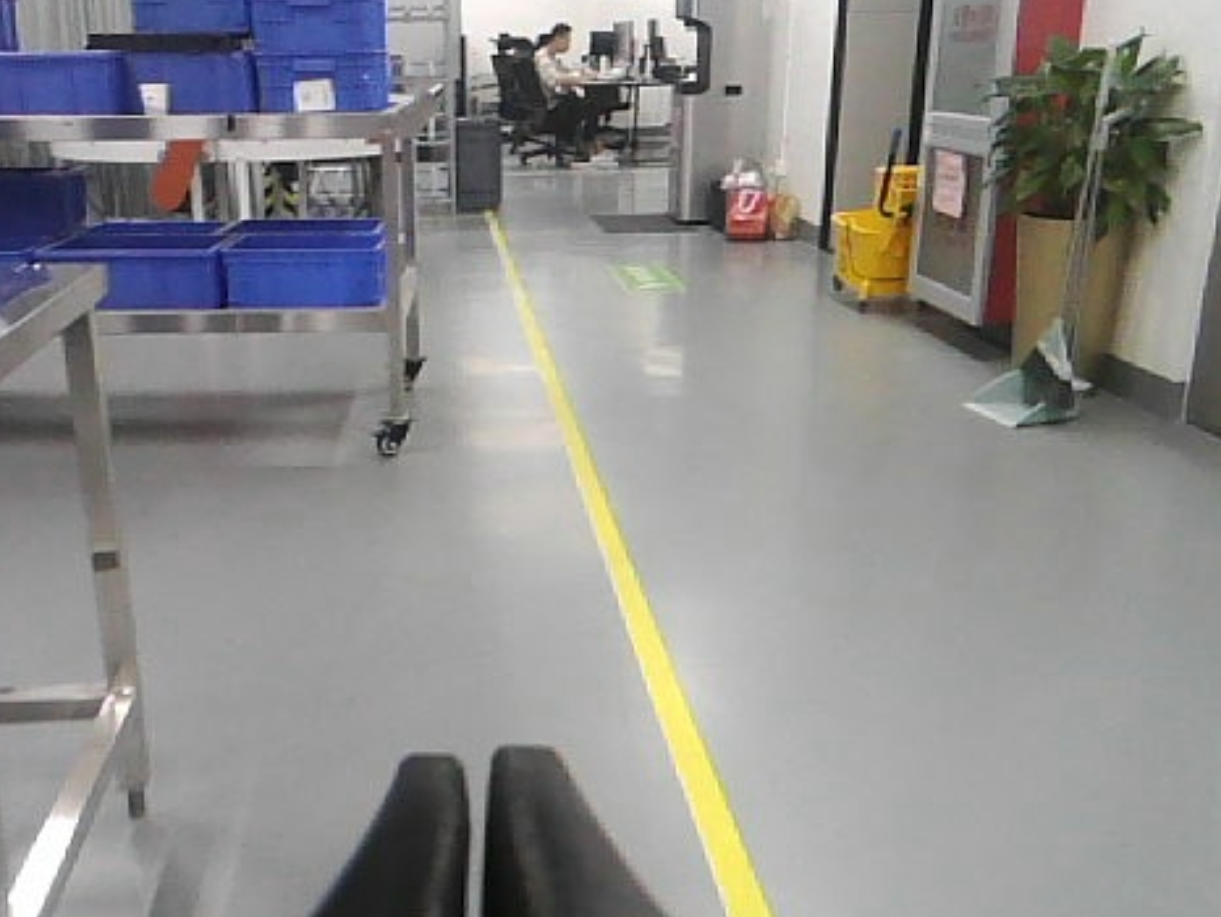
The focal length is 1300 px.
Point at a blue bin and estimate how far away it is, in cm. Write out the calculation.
Location: (294, 22)
Opposite edges: (255, 20), (383, 20)
Apparent size = 383 - 255 = 128 px
Real size ≈ 32.2 cm
Depth = focal length × real size / apparent size = 1300 × 32.2 / 128 = 327.0 cm
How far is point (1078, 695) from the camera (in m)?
2.148
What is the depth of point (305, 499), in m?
3.080
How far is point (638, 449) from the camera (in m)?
3.461
